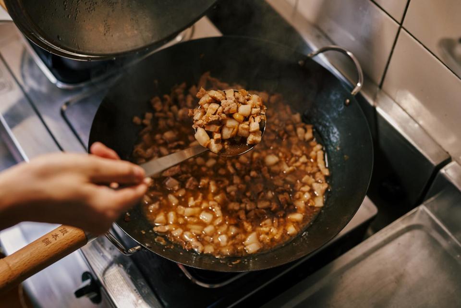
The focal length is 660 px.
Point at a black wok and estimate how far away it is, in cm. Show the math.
Position in the image: (251, 75)
Edges: (113, 87), (370, 171)
Size in the image = sqrt((370 - 113)^2 + (171 - 87)^2) = 270 px
Physical size: about 39.0 cm
Distance from the camera = focal length * physical size / size in the image = 660 * 39.0 / 270 = 95.3 cm
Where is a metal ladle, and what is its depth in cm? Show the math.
Position in the image: (192, 153)
Edges: (142, 168), (261, 137)
Size in the image = sqrt((261 - 142)^2 + (168 - 137)^2) = 123 px
Physical size: about 15.2 cm
Distance from the camera = focal length * physical size / size in the image = 660 * 15.2 / 123 = 81.6 cm
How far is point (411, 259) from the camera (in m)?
0.876
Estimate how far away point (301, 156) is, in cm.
94.9
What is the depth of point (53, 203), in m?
0.590
